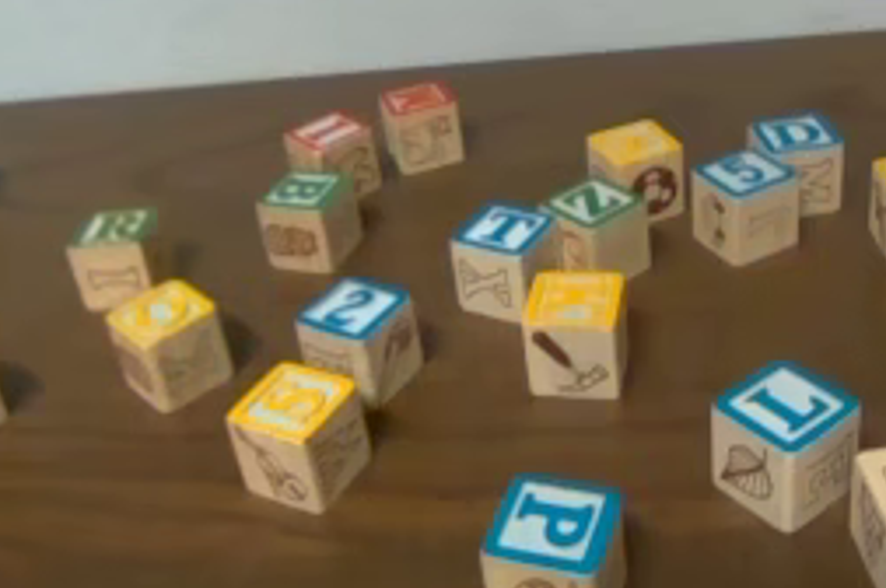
from the camera's view, the yellow-faced cube located at [295, 421] is, relative to the yellow block located at [576, 299], on the left.
Sliding the yellow block located at [576, 299] over to the yellow-faced cube located at [295, 421] would move it in the image in this vertical direction: down.
